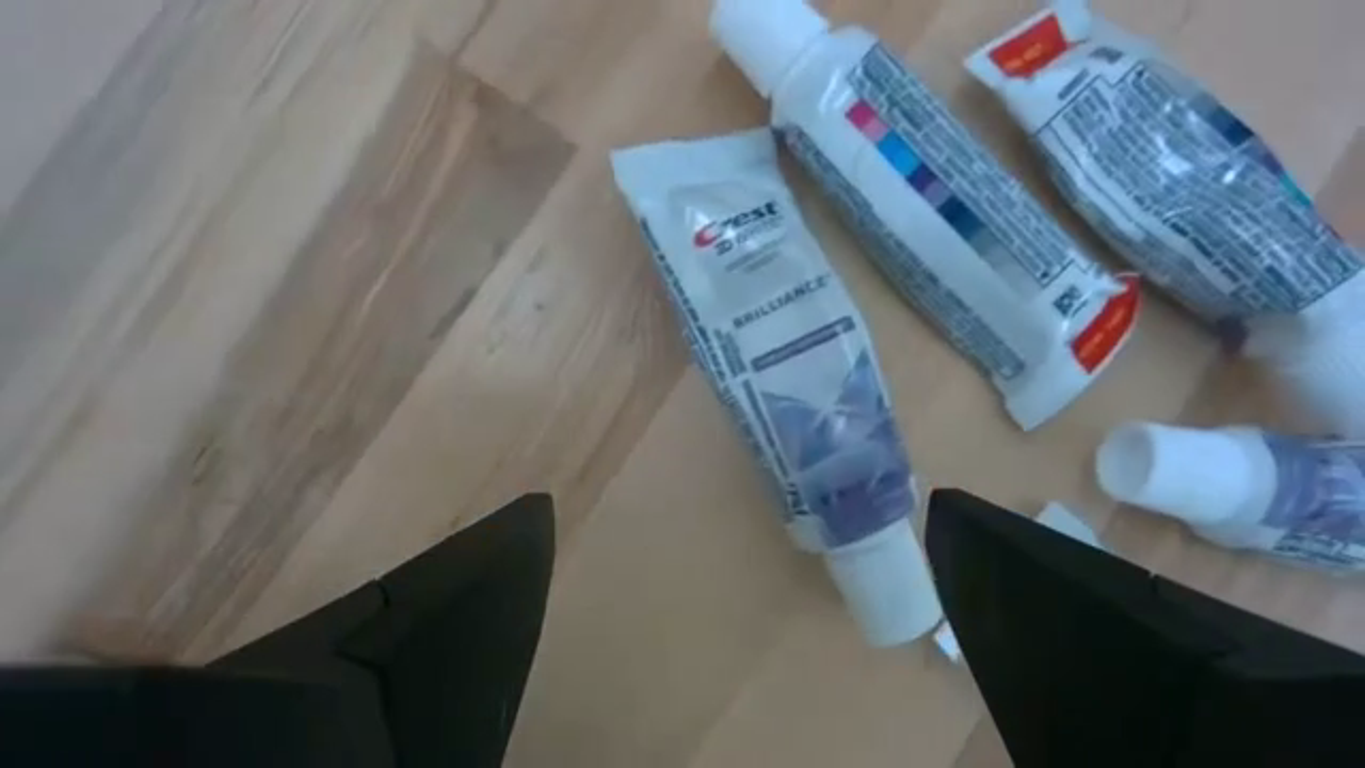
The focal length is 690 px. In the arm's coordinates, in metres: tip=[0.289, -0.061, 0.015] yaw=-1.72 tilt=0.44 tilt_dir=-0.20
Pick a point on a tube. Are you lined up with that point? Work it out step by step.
Tube: pixel (775, 329)
Where the gripper would land: (736, 500)
Error right in the image ≈ 0.006 m
Error up in the image ≈ 0.030 m
Image right, in the arm's axes = (cos(yaw), sin(yaw)) = (cos(-1.72), sin(-1.72)) = (-0.149, -0.989)
Image up, in the arm's axes = (-sin(yaw), cos(yaw)) = (0.989, -0.149)
Move = error right × image right + error up × image up = 0.006 × (-0.149, -0.989) + 0.030 × (0.989, -0.149) = (0.029, -0.010) m
Target = tip + move = (0.289, -0.061) + (0.029, -0.010) = (0.318, -0.071) m
Distance to move = √(0.029² + (-0.010)²) = 0.031 m
Lined up (within 0.02 m)? 0.031 ≥ 0.02, so no
